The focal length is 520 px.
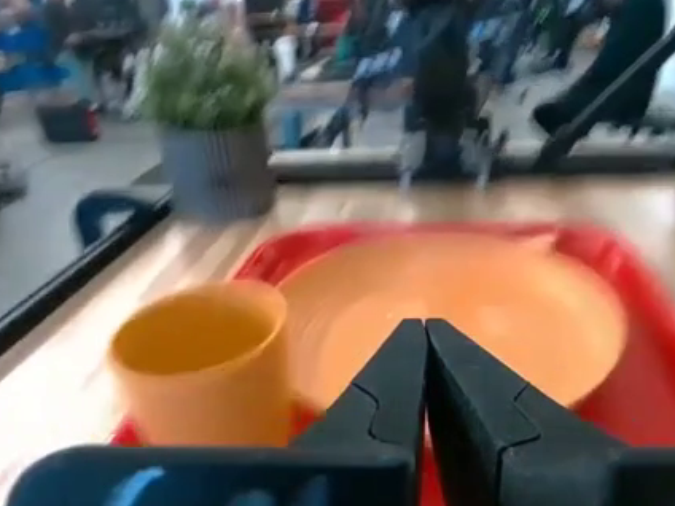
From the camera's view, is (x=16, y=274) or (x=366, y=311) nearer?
(x=366, y=311)

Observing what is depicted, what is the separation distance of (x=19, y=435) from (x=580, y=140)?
727 millimetres

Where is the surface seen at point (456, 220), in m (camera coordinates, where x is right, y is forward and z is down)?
(0.140, 0.594, -0.038)

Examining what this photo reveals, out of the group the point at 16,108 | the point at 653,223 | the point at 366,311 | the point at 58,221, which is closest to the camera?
the point at 366,311

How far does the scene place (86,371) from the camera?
405mm

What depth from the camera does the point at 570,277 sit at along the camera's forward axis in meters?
0.377

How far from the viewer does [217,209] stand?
64.4 cm

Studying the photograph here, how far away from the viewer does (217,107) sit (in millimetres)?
587

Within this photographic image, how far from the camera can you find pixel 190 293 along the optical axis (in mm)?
274

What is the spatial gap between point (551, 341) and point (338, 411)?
316 mm

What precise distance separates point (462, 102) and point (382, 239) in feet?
0.980

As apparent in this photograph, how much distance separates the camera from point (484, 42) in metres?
0.531

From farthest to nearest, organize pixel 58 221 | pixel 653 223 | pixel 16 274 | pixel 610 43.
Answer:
1. pixel 58 221
2. pixel 16 274
3. pixel 610 43
4. pixel 653 223

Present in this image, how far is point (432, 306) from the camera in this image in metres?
0.413

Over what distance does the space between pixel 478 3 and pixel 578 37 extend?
4.310ft

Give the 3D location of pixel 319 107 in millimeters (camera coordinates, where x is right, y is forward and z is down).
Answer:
(-55, 1679, -471)

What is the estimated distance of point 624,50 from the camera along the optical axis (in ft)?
5.125

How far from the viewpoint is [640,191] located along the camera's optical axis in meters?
0.616

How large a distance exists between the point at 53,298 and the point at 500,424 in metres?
0.521

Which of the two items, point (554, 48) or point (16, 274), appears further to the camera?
point (16, 274)

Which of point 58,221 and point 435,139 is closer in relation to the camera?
point 435,139

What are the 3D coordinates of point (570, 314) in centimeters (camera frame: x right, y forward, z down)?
(16.6, 35.3, 4.3)
